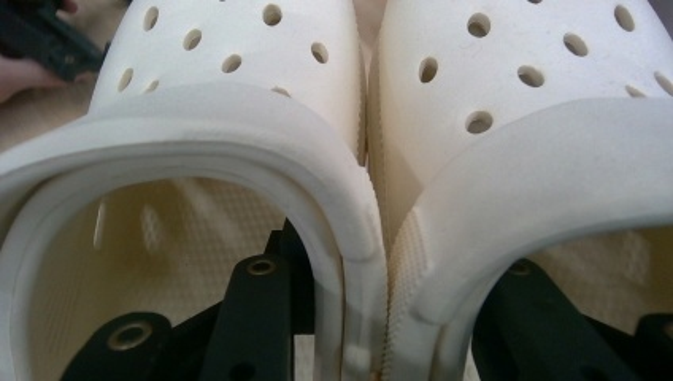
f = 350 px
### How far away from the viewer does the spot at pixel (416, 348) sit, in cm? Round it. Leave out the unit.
7

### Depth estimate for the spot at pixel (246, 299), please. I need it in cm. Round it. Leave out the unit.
6

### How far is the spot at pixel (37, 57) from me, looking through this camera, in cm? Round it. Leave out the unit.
25

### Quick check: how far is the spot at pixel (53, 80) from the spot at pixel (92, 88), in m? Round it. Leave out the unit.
0.04

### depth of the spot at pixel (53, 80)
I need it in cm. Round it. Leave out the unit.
27

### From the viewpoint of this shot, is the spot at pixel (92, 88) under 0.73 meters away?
yes

